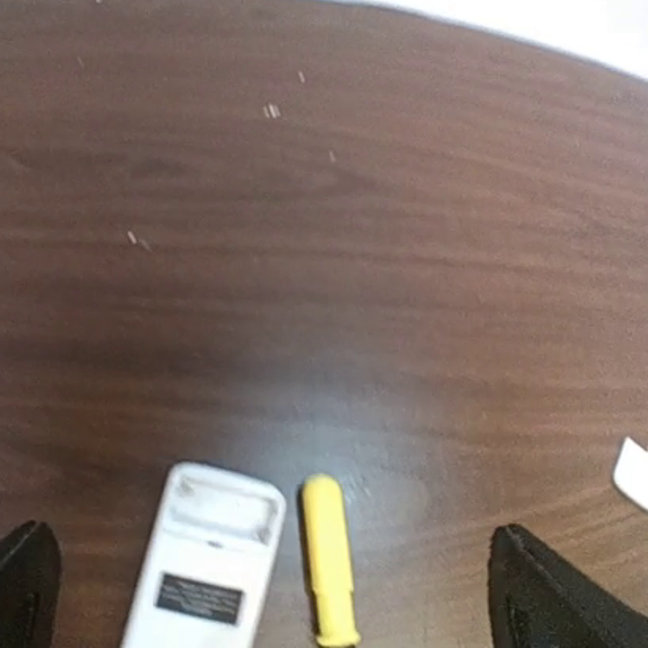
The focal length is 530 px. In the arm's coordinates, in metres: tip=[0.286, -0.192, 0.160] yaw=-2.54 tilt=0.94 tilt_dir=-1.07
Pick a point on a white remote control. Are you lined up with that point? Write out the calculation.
White remote control: pixel (213, 544)
Spot straight below the gripper: (228, 556)
Offset right in the picture ≈ -0.007 m
Offset up in the picture ≈ 0.005 m
Picture right, in the arm's axes = (cos(yaw), sin(yaw)) = (cos(-2.54), sin(-2.54)) = (-0.824, -0.566)
Picture up, in the arm's axes = (-sin(yaw), cos(yaw)) = (0.566, -0.824)
Move = offset right × picture right + offset up × picture up = -0.007 × (-0.824, -0.566) + 0.005 × (0.566, -0.824) = (0.009, 0.000) m
Target = tip + move = (0.286, -0.192) + (0.009, 0.000) = (0.295, -0.192) m
Length of the move = √(0.009² + 0.000²) = 0.009 m
Lined up (within 0.02 m)? 0.009 < 0.02, so yes
